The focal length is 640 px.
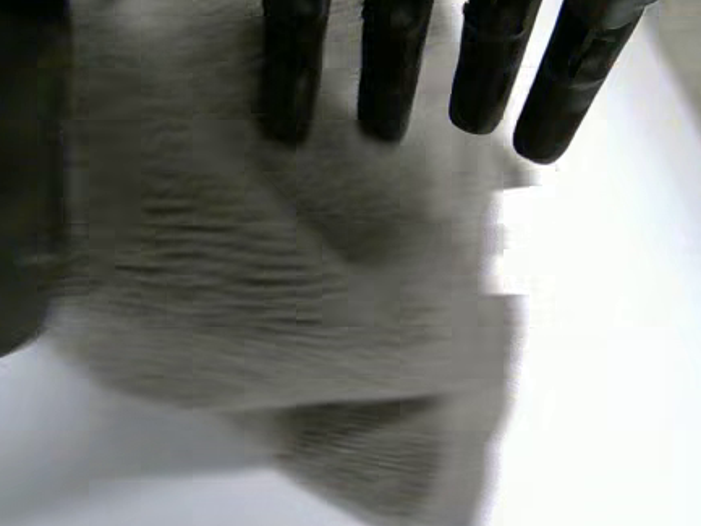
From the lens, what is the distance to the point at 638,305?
1.415ft

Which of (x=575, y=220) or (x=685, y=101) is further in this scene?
(x=685, y=101)

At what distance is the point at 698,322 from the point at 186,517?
0.412 meters

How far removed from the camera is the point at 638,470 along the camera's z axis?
0.348m

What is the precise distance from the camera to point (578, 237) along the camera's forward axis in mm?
421

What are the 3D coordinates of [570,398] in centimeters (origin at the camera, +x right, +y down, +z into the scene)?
(11.4, 7.1, 34.0)

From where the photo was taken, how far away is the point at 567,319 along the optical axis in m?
0.371

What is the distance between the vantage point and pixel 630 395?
14.80 inches

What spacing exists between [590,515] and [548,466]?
0.031 meters

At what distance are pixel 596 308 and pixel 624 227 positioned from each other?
3.95 inches

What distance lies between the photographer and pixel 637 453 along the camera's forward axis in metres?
0.354

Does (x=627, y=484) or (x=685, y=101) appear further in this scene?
(x=685, y=101)

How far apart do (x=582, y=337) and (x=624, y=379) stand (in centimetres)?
3.8

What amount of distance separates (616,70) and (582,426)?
0.401 m

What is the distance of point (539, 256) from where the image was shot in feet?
1.255

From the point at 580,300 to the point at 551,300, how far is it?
0.097ft

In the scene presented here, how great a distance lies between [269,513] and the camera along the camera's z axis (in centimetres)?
21.4

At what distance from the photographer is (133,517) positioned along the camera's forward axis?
190 mm

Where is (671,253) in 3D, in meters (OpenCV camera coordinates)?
(0.240, -0.007, 0.503)

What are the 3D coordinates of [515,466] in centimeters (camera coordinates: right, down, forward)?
(7.5, 9.4, 29.6)
